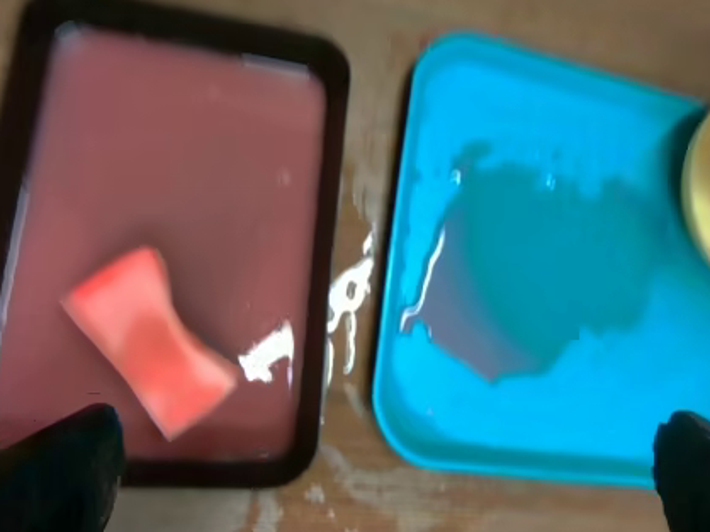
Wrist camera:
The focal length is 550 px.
**Question:** What advance is still needed to bring the fingertips level with the tray located at 568,330?
**Answer:** 0.262 m

**Question:** Compute the lateral displacement of the tray located at 568,330 from the center of the fingertips.
**Answer:** 0.129 m to the right

